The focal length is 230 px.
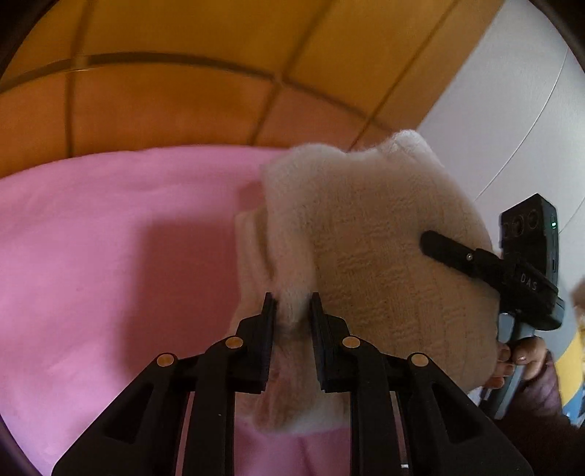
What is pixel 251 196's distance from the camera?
33.7 centimetres

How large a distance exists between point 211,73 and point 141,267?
312 mm

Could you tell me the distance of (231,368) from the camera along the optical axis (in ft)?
0.217

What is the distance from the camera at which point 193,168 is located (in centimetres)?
31.9

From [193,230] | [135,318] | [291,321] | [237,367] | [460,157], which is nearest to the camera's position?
[237,367]

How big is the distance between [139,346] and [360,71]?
2.182 feet

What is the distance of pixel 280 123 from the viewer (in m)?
0.451

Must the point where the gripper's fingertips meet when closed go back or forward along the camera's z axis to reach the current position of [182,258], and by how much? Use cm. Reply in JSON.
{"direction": "forward", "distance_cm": 8.7}

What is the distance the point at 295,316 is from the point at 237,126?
40.7 cm

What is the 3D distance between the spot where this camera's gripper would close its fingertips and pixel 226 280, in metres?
0.115

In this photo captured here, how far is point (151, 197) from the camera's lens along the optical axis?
0.243 m

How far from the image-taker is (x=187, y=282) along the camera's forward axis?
0.665 feet

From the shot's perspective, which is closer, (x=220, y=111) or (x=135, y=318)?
(x=135, y=318)

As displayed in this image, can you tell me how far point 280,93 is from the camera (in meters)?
0.382

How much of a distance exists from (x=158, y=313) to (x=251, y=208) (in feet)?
0.649

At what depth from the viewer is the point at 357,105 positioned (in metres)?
0.529

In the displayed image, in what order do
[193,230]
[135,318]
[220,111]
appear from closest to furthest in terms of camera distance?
1. [135,318]
2. [193,230]
3. [220,111]

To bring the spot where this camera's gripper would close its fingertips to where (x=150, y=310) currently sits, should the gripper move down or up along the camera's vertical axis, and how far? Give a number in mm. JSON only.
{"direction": "down", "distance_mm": 25}

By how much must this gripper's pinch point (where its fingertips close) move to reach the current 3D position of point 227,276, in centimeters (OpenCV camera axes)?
(-6.8, -0.1, 9.7)

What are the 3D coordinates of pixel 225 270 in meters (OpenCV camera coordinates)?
(-0.072, 0.028, 0.231)

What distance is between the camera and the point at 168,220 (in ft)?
0.778

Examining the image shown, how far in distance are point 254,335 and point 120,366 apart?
14.6 centimetres

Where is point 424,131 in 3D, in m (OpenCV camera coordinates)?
(0.592, -0.508, 0.790)

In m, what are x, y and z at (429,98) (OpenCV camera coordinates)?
(0.555, -0.595, 0.645)

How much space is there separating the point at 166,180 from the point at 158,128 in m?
0.114

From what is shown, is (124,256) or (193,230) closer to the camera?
(124,256)
